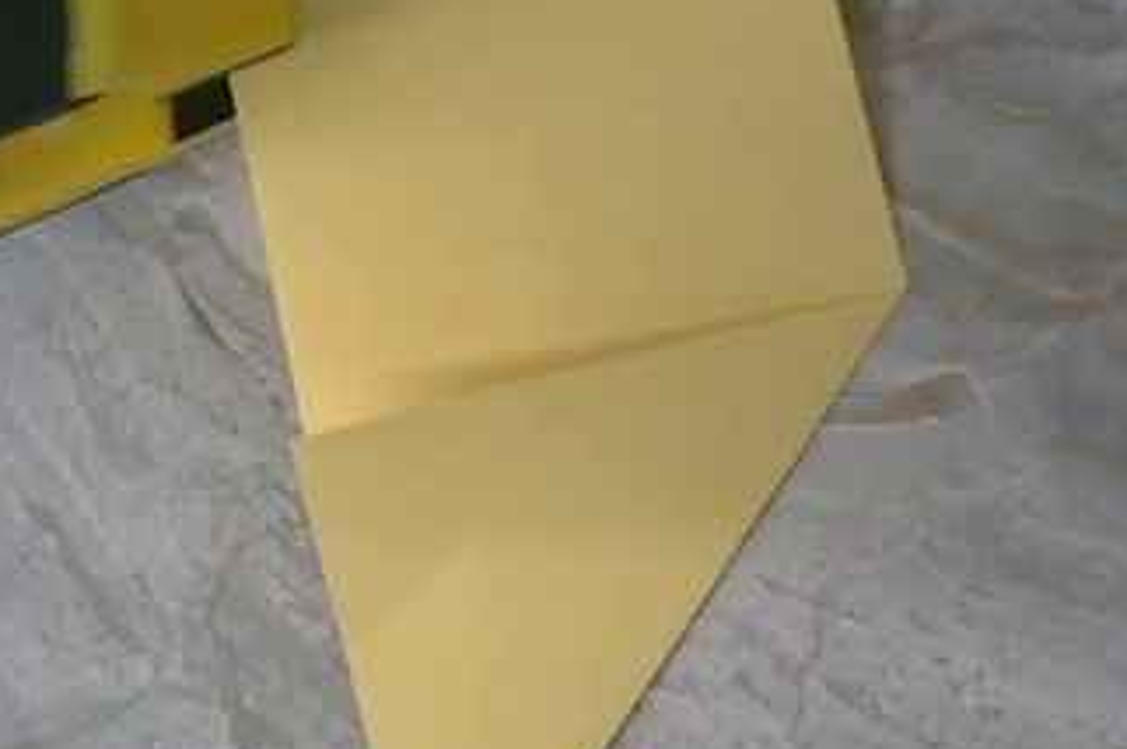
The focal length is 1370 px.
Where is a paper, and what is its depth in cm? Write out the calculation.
Position in the image: (561, 120)
Endpoints: (300, 399), (902, 253)
Size in the image = √((902 − 300)² + (399 − 253)²) = 619 px
True size ≈ 9.4 cm
Depth = focal length × true size / size in the image = 1370 × 9.4 / 619 = 20.8 cm
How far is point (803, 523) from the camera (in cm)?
19.9
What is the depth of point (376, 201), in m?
0.21
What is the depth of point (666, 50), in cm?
20.8
